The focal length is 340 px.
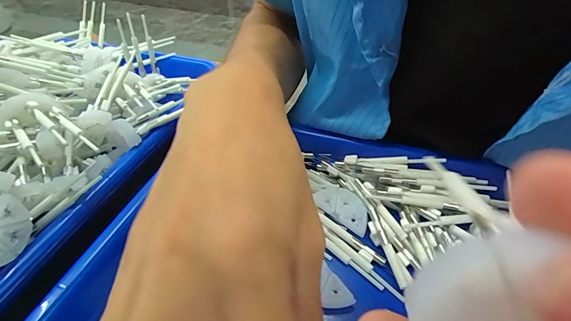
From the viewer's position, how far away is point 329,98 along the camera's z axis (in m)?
0.24

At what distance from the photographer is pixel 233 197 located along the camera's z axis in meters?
0.12

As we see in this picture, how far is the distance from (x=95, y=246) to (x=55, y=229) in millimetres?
29

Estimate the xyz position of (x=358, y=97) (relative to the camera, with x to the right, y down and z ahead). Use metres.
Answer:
(0.049, -0.043, 0.234)

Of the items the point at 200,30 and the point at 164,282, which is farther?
the point at 200,30

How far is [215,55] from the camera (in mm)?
1960

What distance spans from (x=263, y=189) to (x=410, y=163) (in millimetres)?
143

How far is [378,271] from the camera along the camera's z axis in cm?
19.6

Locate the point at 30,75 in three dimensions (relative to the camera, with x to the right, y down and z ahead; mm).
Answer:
(-180, -60, 235)

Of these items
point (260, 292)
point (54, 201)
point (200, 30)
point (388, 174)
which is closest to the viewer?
point (260, 292)

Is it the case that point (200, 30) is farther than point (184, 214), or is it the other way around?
point (200, 30)

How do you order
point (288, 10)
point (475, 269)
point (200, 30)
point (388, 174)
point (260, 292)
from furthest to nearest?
1. point (200, 30)
2. point (288, 10)
3. point (388, 174)
4. point (260, 292)
5. point (475, 269)

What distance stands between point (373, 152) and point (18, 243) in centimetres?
21.7

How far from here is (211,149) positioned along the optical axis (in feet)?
0.45

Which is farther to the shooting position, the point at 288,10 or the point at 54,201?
the point at 288,10

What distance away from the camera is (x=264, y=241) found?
10.7cm

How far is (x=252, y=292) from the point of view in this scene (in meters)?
0.10

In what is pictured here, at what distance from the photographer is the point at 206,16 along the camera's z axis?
7.321 feet

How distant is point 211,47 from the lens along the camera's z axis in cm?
197.6

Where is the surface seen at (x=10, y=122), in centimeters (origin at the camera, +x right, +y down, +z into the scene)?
(-16.8, -2.3, 20.2)

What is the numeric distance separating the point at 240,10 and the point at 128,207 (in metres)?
2.40
